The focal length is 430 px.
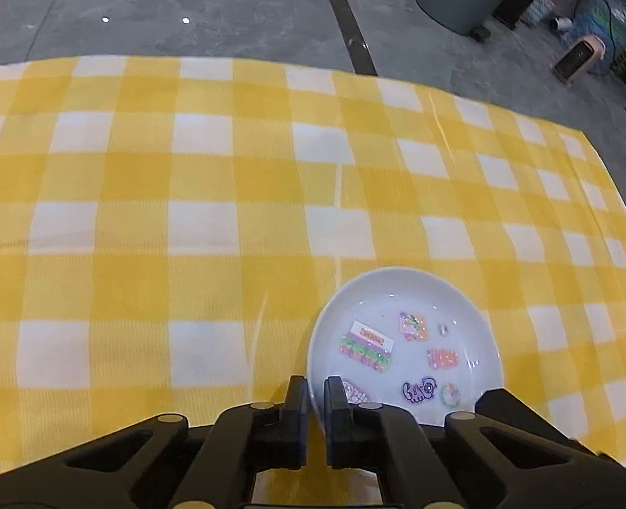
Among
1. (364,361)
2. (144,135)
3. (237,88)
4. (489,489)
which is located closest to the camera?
(489,489)

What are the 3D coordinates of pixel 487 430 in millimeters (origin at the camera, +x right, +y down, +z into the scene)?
(40, 39, 85)

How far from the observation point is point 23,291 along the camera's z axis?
0.143m

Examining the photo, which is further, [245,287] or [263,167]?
[263,167]

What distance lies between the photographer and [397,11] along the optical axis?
1135 millimetres

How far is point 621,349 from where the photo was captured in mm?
241

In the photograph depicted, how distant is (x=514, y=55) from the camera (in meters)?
1.300

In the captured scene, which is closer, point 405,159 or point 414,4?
point 405,159

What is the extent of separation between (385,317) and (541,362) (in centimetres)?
10.6

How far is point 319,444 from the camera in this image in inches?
6.05

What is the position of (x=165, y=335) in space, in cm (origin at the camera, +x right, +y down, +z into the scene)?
(-5.7, 3.1, 15.6)

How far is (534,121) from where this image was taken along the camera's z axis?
328 millimetres

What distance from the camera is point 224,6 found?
89.4 cm

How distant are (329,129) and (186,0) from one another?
895mm

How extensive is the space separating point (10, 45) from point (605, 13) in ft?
7.131

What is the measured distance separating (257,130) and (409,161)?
0.089m

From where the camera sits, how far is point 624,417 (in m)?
0.216

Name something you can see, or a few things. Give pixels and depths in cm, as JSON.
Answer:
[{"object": "white sticker-patterned round plate", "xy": [404, 340], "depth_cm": 17.9}]
